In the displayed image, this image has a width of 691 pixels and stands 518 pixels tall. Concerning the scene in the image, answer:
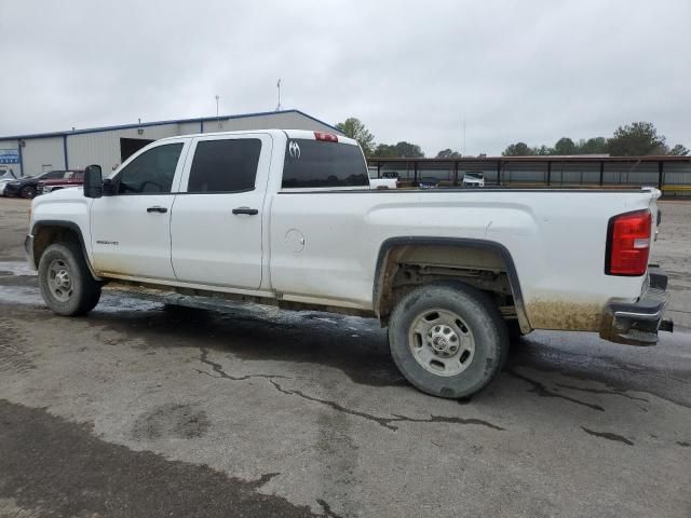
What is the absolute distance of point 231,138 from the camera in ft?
17.5

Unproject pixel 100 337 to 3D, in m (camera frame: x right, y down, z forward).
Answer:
(-2.51, 0.80, 5.79)

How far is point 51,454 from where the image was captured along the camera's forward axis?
3.38m

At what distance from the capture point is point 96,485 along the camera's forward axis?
3066 millimetres

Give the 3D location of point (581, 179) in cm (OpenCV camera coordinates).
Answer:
(1651, -555, 3950)

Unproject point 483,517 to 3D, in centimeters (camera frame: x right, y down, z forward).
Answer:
(68, 128, 279)

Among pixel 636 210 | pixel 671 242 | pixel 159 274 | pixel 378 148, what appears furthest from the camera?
pixel 378 148

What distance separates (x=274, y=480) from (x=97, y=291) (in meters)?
4.29

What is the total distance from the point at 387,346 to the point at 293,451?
2345mm

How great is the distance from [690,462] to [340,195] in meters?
2.93

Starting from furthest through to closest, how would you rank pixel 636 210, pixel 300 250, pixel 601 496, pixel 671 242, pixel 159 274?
pixel 671 242 → pixel 159 274 → pixel 300 250 → pixel 636 210 → pixel 601 496

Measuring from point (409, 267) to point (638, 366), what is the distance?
7.89 feet

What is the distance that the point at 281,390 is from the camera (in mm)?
4422

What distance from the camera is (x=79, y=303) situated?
6402 mm

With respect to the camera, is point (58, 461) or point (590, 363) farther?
point (590, 363)

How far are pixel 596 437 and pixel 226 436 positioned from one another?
7.87 ft

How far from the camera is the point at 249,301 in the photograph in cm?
522

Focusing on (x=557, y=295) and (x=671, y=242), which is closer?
(x=557, y=295)

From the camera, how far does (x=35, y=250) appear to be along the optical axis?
6.65 m

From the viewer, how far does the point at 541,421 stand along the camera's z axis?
391 centimetres

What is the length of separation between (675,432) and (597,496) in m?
1.17

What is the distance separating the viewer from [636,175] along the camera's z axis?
3962 cm
